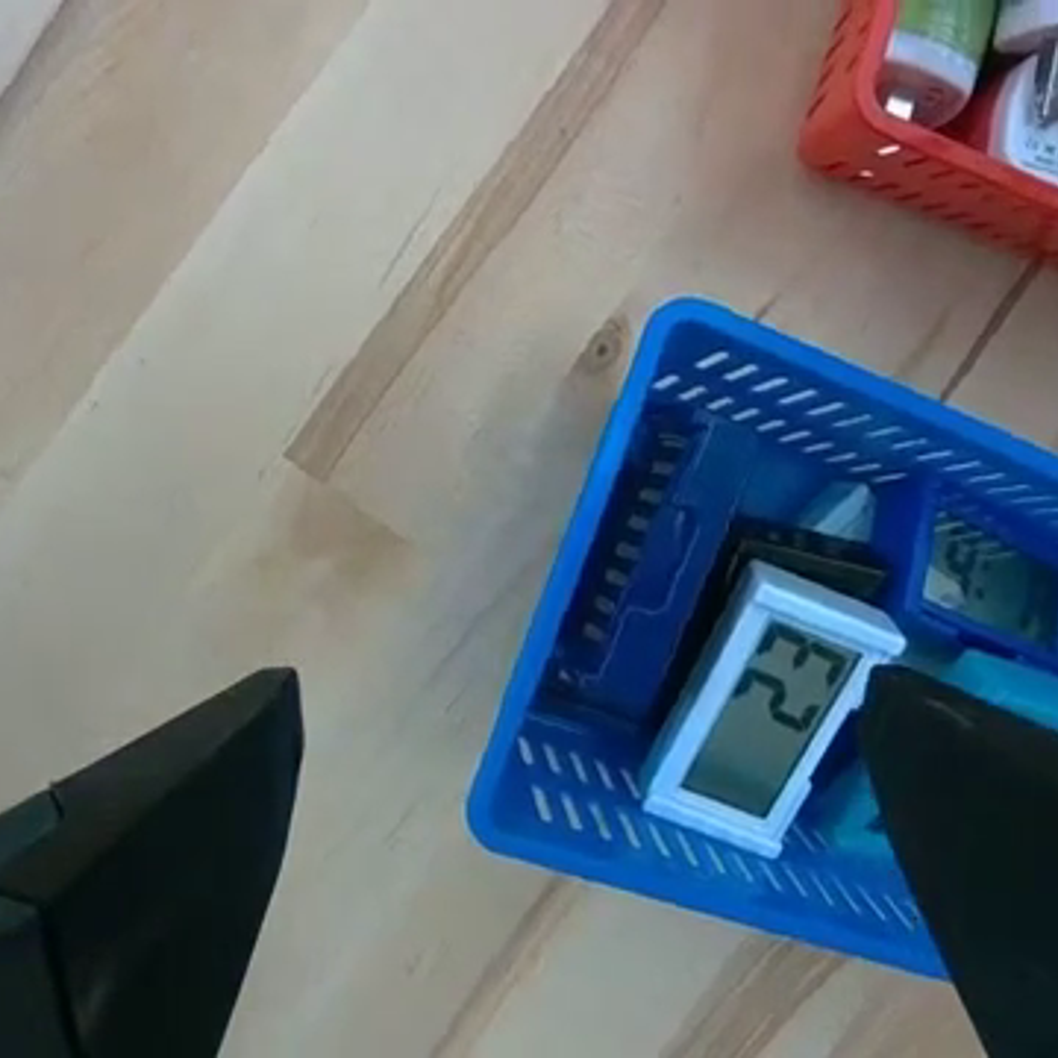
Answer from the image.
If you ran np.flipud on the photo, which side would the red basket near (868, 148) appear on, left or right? right
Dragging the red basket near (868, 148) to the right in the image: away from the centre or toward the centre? away from the centre
